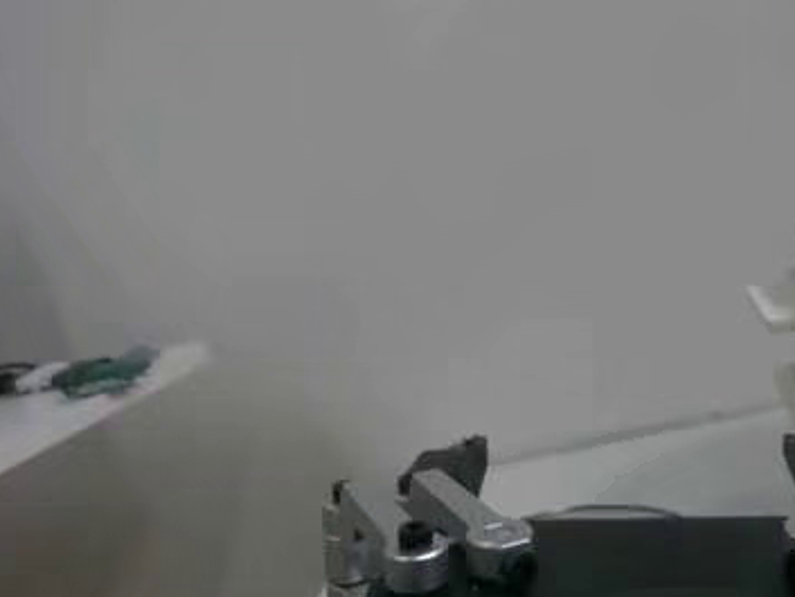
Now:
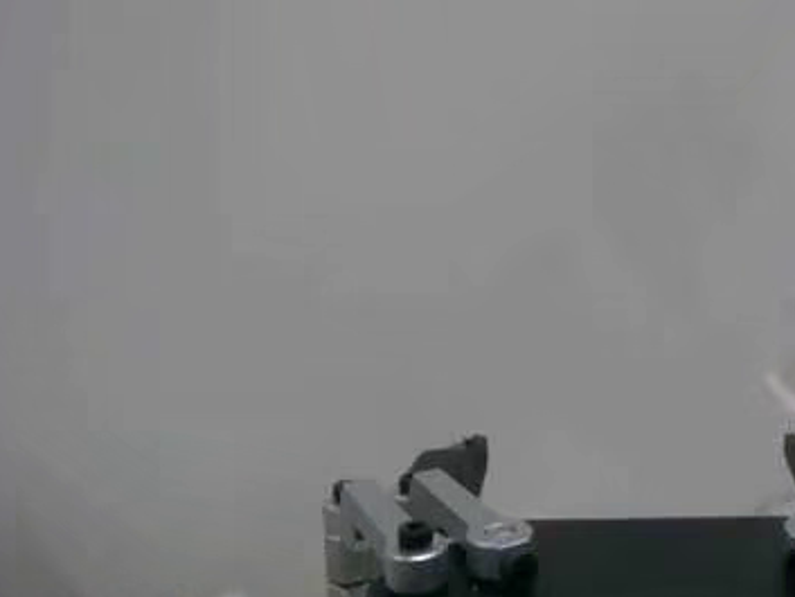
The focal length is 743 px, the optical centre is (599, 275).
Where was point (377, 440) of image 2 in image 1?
[366, 252]
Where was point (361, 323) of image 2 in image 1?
[381, 136]
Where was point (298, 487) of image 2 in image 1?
[281, 274]
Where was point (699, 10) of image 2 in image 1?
out of view
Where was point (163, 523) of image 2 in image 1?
[147, 269]
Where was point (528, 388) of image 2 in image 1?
[521, 246]
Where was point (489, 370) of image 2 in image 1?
[490, 218]
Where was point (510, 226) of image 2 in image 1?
[550, 85]
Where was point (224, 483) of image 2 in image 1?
[213, 249]
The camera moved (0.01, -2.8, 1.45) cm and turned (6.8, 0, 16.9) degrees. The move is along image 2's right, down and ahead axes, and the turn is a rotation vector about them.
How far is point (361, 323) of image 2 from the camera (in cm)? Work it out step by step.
Match in image 1: (381, 136)
Lens distortion: small
Corrected for the turn = (381, 136) rotated by (-6.8, 0, -16.9) degrees = (365, 293)
Parallax in y = 293 - 323 = -30 px
Pixels from centre = 293 - 275 = 18 px
Depth = (focal length * move down - pixels from centre * move ahead) / parallax = (743 * (-2.8) - 18 * 1.45) / (-30) = (-2080.4 - 26.1) / (-30) = -2106.5 / (-30) = 70.2 cm
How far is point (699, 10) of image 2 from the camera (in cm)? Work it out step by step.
Match in image 1: out of view, so can't triangulate
Depth ~ 66.6 cm
